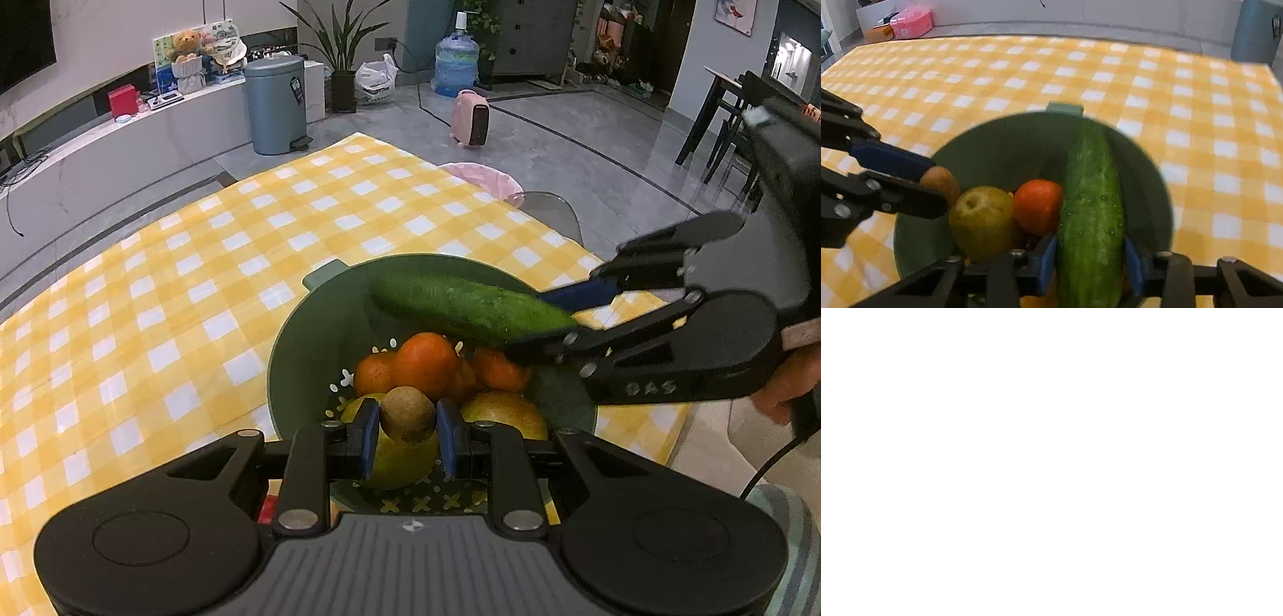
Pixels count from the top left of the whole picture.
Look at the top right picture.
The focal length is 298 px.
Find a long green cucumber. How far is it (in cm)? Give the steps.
Pixel: (1092, 220)
Edge pixels: (1059, 219), (1123, 221)
Apparent span = √((1123 − 1059)² + (221 − 219)²) = 64 px
True span ≈ 3.2 cm
Distance from the camera = focal length × true span / apparent span = 298 × 3.2 / 64 = 14.9 cm
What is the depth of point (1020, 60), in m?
0.488
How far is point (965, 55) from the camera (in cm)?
51.9
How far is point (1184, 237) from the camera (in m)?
0.261
